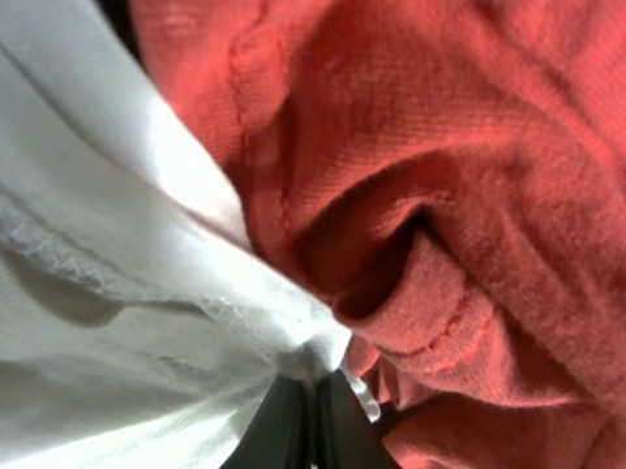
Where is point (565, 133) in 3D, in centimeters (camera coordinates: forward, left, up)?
(7.1, -4.2, 1.7)

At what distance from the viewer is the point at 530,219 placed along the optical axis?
76 millimetres

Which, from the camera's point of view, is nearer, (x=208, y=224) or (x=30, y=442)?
(x=208, y=224)

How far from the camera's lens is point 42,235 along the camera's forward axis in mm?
64

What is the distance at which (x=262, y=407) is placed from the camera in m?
0.073

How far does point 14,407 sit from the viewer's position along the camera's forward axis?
0.293 feet

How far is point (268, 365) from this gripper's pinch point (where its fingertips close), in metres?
0.011

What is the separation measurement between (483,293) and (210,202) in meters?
0.053

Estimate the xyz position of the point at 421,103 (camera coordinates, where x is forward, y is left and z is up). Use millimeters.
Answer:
(66, -17, 20)

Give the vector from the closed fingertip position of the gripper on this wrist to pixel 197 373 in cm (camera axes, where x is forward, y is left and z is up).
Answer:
(0.1, 2.5, 0.3)

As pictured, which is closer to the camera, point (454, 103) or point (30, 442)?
point (454, 103)

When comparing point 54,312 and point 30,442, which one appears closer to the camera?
point 54,312

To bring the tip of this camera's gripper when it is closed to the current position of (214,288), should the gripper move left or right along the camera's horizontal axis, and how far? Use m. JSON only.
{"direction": "left", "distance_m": 0.017}

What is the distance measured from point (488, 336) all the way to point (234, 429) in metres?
0.074

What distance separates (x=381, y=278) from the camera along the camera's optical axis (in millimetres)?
79

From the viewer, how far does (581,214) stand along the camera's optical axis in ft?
0.249

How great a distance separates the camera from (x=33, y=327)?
0.074 metres

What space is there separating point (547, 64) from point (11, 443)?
0.132 m

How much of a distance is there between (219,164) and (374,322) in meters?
0.039

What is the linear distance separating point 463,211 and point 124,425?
0.092 m

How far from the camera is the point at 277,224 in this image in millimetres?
76

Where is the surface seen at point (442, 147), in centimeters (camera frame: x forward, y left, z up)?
(7.1, -2.2, 1.5)

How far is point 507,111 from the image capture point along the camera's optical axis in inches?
2.69

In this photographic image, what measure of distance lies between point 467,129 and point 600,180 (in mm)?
28
